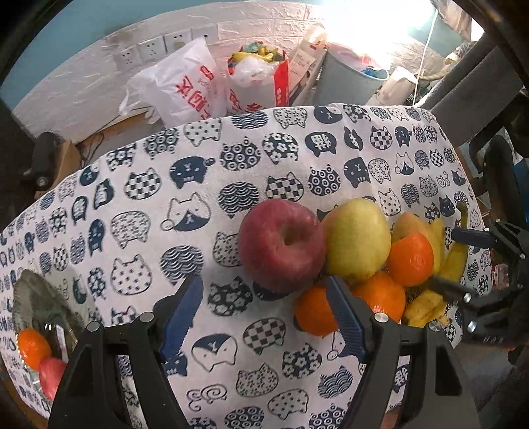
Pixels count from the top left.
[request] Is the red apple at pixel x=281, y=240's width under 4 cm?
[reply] Nope
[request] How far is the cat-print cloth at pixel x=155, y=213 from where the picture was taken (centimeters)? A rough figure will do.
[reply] 18 cm
